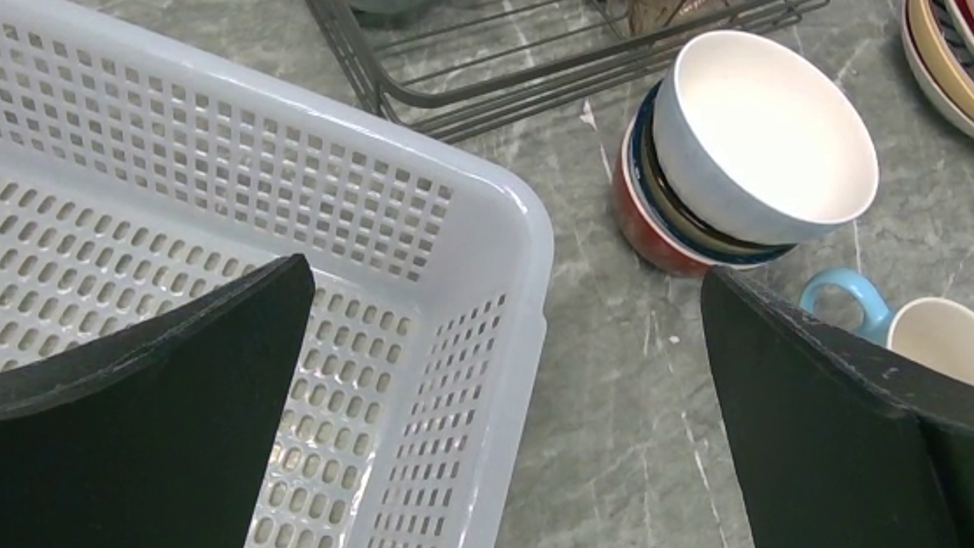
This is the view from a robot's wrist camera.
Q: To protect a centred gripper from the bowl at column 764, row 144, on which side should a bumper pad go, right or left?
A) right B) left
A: A)
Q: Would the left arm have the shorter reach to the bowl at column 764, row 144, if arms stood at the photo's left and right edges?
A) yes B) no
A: B)
